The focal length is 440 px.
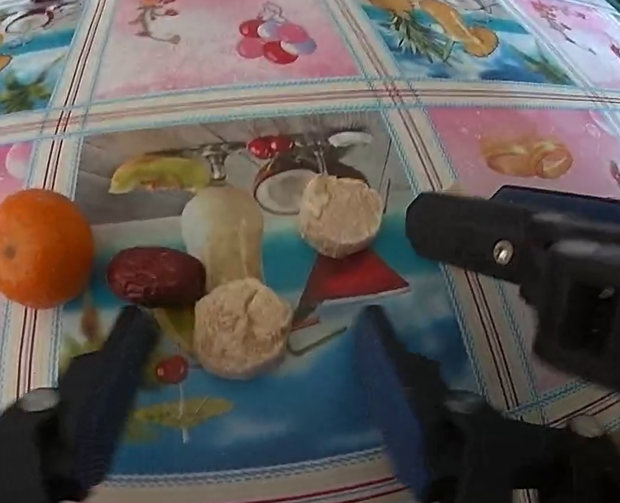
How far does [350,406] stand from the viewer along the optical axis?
0.370ft

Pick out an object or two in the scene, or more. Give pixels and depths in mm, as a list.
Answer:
- red date (156, 276): 111 mm

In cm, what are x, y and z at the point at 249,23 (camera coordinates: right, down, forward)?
(-2.8, -11.4, 20.1)

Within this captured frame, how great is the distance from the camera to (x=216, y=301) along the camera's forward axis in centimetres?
10.8

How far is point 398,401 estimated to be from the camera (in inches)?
3.41

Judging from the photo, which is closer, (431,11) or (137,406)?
(137,406)

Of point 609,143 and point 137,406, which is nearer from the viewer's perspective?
point 137,406

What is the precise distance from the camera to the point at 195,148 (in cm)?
15.1

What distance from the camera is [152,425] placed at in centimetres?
10.3

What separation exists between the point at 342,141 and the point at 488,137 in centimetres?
6.6

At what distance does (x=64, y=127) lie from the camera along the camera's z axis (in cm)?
15.2

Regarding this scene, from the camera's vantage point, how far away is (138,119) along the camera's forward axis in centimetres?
15.7

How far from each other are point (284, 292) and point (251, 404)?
3.4 cm

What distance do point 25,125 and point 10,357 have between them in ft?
0.329

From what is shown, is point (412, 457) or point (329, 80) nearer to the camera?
point (412, 457)

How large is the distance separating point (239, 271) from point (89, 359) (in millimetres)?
55

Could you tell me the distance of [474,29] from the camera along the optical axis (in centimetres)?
22.6

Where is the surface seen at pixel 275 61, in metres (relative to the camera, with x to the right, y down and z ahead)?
(-0.014, -0.084, 0.184)
